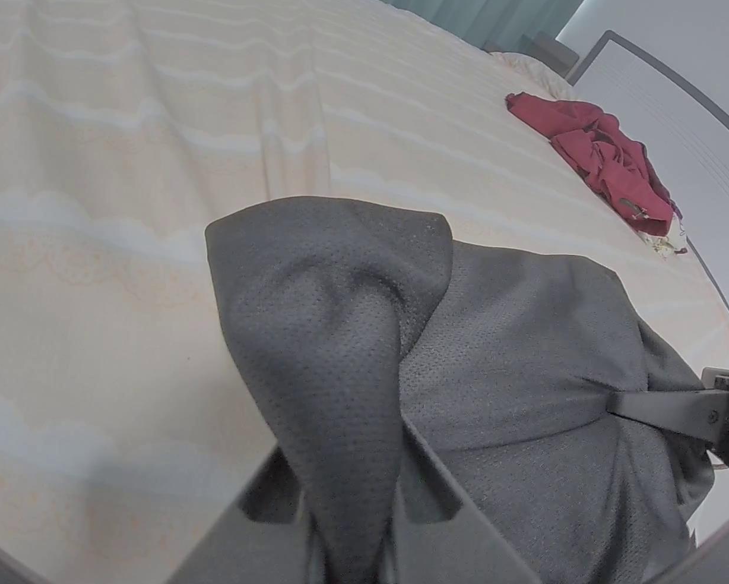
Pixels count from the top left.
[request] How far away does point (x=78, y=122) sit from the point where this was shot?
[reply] approx. 10.3 centimeters
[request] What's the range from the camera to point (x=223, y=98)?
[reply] approx. 15.8 centimeters
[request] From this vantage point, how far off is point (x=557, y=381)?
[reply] approx. 15.2 centimeters
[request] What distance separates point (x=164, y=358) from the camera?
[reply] approx. 8.5 centimeters
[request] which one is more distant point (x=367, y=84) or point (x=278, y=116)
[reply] point (x=367, y=84)
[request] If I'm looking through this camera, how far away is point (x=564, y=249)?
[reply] approx. 24.4 centimeters
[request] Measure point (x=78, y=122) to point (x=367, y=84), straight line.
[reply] approx. 24.9 centimeters
